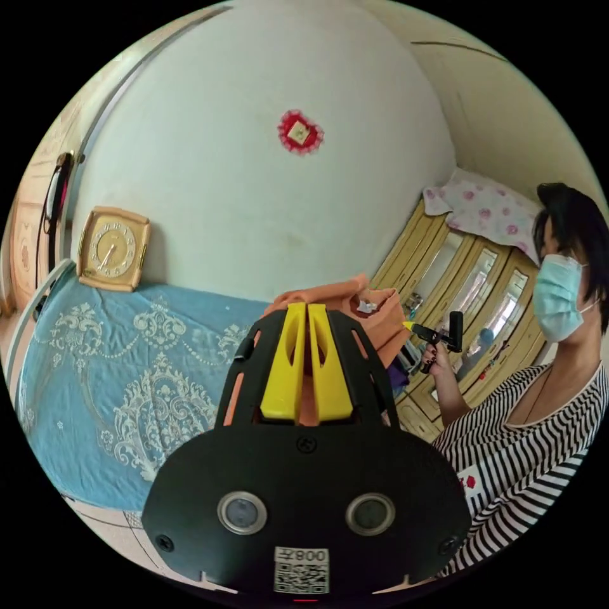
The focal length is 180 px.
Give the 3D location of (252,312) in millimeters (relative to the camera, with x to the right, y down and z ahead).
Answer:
(-356, 17, 1142)

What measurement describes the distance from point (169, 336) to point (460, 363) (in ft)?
6.759

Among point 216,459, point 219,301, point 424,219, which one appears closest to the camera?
point 216,459

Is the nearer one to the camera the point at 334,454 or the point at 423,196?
the point at 334,454

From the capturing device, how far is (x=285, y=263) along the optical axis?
4.171 ft

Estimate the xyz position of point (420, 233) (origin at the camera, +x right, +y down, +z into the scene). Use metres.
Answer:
(1.208, -0.803, 1.561)

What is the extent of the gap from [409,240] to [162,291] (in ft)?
7.184

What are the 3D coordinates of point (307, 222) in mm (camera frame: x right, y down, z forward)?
(3, -606, 1154)

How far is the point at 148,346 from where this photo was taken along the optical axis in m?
0.539

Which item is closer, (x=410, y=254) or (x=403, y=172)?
(x=403, y=172)

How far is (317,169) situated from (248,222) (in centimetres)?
56.2

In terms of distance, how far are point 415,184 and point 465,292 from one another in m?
1.217

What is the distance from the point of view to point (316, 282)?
5.095 feet

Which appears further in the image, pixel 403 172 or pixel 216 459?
pixel 403 172

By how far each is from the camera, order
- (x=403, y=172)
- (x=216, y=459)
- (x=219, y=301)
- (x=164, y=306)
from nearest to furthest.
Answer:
(x=216, y=459)
(x=164, y=306)
(x=219, y=301)
(x=403, y=172)

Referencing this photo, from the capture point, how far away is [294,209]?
3.424ft

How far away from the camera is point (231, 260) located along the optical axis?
3.403 feet

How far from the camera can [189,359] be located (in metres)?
0.625

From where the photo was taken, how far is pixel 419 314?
157.2 cm

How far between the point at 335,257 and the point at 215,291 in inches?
39.46

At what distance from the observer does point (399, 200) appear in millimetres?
1447

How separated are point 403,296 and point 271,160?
163.2 centimetres

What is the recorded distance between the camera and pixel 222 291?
1127mm
